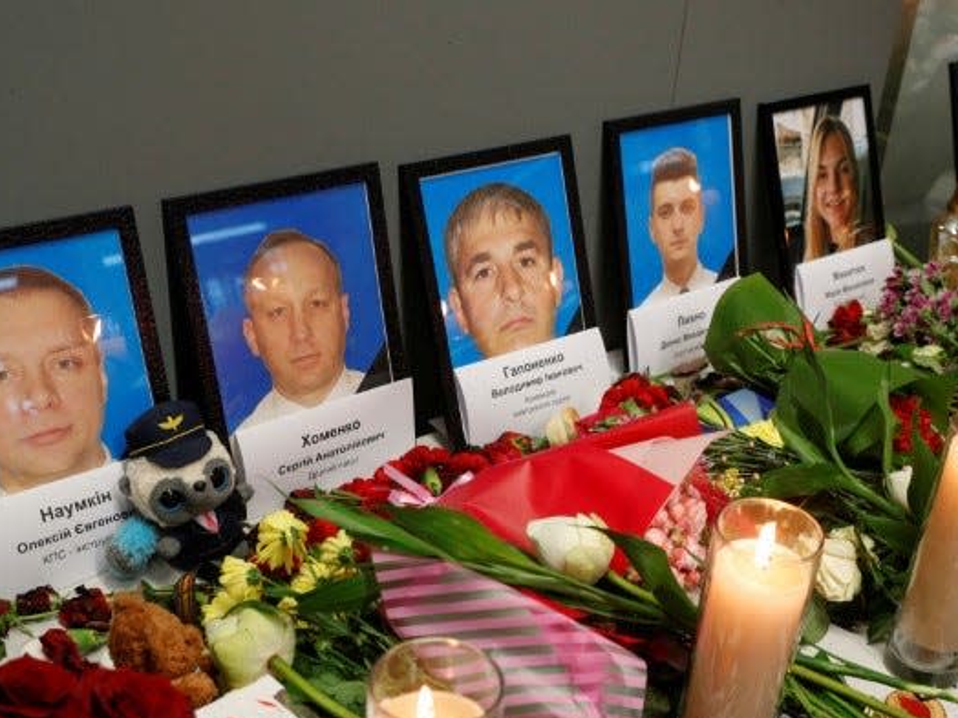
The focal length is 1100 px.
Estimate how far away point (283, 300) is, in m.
1.128
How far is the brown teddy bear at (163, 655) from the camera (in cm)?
90.3
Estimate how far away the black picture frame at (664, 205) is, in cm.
150.8
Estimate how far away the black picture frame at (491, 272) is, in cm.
130.2
